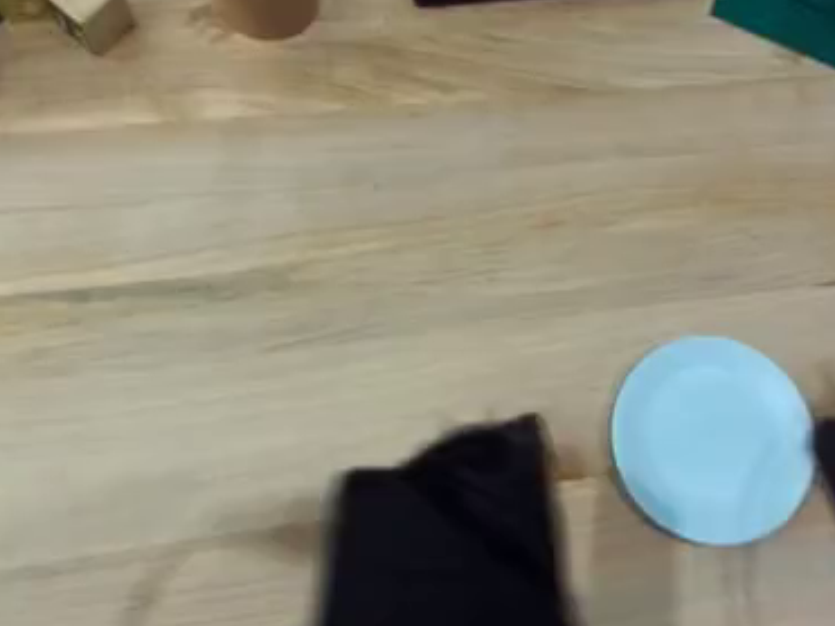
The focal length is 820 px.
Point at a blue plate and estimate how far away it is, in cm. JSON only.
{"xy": [714, 440], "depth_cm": 45.1}
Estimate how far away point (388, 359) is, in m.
0.442
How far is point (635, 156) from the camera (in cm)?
49.2
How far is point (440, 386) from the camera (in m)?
0.443
